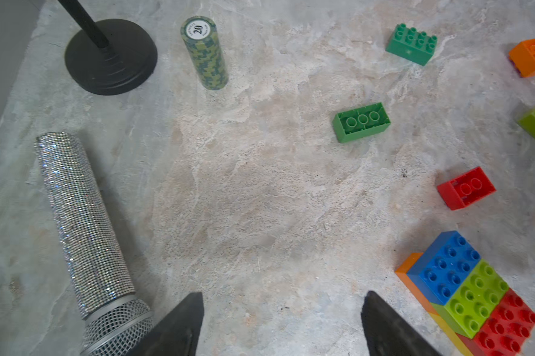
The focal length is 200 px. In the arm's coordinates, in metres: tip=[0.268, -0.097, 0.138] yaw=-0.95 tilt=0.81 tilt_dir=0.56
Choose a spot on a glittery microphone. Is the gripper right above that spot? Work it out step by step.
Glittery microphone: at (85, 219)
Spot straight below the gripper: (275, 276)
Gap right in the image ≈ -0.180 m
Gap up in the image ≈ 0.050 m
Image right, in the arm's axes = (cos(yaw), sin(yaw)) = (cos(-0.95), sin(-0.95)) = (0.582, -0.813)
Image up, in the arm's axes = (-sin(yaw), cos(yaw)) = (0.813, 0.582)
Move = gap right × image right + gap up × image up = -0.180 × (0.582, -0.813) + 0.050 × (0.813, 0.582) = (-0.064, 0.175) m
New position = tip + move = (0.268, -0.097) + (-0.064, 0.175) = (0.204, 0.078) m
Distance to move = √((-0.064)² + 0.175²) = 0.186 m
Lined up (within 0.02 m)? 0.186 ≥ 0.02, so no
